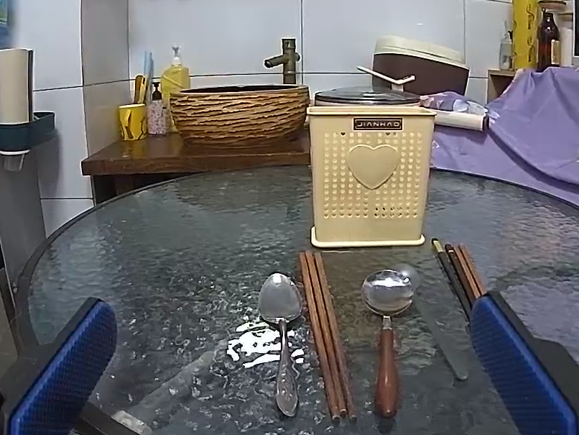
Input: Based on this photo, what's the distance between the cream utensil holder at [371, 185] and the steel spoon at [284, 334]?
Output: Estimated: 8.4 inches.
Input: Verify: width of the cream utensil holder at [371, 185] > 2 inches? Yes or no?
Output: Yes
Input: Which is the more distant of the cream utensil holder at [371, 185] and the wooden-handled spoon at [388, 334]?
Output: the cream utensil holder
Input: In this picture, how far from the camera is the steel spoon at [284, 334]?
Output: I'd say 13.1 inches.
